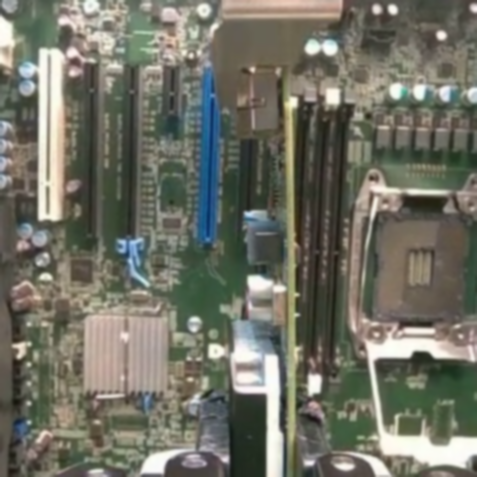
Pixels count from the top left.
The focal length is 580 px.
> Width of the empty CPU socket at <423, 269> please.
About 5.0 centimeters.
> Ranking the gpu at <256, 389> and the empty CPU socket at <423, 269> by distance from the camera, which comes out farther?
The empty CPU socket.
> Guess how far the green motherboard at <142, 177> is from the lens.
About 30.5 centimeters.
